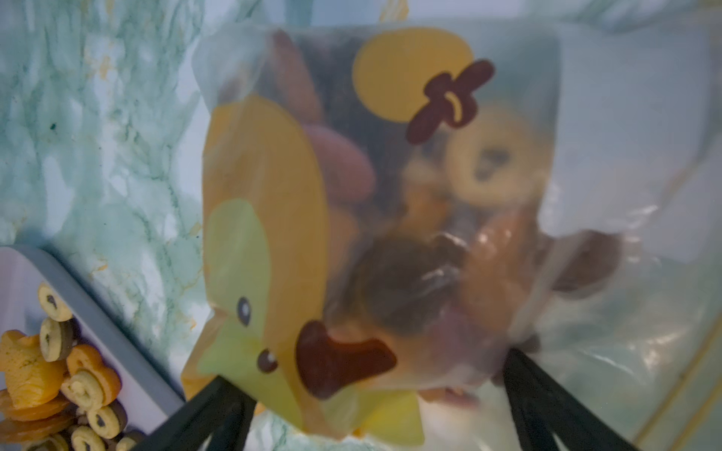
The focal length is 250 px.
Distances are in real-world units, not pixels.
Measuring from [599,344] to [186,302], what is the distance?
20.9 centimetres

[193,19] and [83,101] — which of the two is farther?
[83,101]

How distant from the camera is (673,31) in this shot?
76mm

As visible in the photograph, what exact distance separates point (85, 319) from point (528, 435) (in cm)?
26.5

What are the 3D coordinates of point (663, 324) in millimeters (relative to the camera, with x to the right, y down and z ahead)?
(103, 35, 89)

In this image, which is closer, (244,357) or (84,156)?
(244,357)

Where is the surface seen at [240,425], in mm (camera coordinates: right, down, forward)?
(-45, 64, 84)

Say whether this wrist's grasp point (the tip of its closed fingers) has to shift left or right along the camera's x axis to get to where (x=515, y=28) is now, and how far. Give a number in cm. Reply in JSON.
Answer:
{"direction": "right", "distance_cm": 4.7}

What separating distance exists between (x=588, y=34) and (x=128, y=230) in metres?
0.24

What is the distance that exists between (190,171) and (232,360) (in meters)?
0.11

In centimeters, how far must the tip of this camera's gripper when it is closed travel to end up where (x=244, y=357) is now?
4.7

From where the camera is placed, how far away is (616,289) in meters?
0.09

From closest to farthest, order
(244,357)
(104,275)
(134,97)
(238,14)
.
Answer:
(244,357) → (238,14) → (134,97) → (104,275)

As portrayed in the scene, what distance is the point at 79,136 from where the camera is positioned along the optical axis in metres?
0.15

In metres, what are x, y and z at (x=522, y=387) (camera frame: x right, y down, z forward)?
(0.046, 0.049, 0.079)

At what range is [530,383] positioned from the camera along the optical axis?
75 mm

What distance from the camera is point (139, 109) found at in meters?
0.14

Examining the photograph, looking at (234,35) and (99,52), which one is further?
(99,52)

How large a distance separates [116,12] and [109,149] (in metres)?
0.07

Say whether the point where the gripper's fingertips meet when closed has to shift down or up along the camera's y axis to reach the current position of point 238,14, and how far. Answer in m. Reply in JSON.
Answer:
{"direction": "up", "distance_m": 0.135}

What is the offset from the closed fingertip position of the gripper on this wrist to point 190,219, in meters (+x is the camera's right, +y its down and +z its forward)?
(-0.105, -0.052, 0.046)

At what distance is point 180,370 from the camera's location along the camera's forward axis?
17.0cm

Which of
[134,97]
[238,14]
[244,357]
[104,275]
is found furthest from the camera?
[104,275]

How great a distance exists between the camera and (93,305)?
17.6cm

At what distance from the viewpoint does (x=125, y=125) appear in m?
0.14

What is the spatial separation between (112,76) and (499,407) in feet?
0.80

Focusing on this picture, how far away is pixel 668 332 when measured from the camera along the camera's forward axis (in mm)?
90
